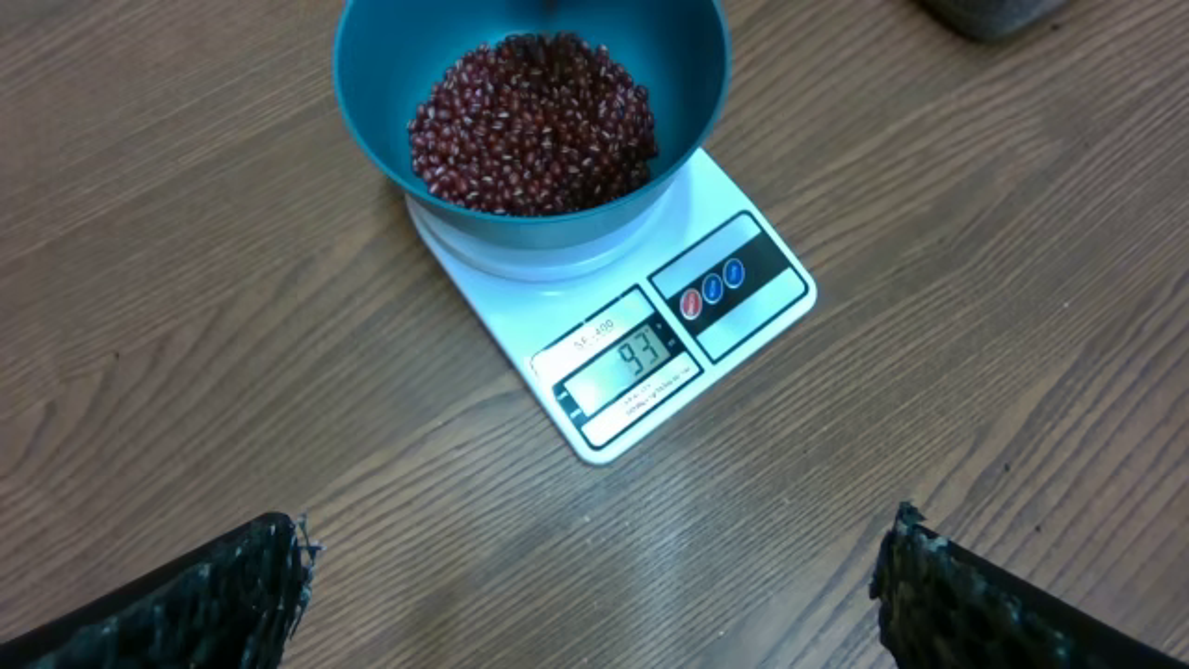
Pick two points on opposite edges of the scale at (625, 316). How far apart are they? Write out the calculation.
True span ≈ 15.1 cm
Opposite edges: (497, 341), (725, 175)
Span in the image = sqrt((725 - 497)^2 + (341 - 175)^2) = 282 px
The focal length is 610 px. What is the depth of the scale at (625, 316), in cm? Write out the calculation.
Depth = focal length * true span / span in the image = 610 * 15.1 / 282 = 32.7 cm
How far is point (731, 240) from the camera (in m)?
0.316
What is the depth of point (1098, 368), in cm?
31.9
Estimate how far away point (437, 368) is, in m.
0.314
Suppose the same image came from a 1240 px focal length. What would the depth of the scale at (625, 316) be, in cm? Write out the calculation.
Depth = focal length * true span / span in the image = 1240 * 15.1 / 282 = 66.4 cm
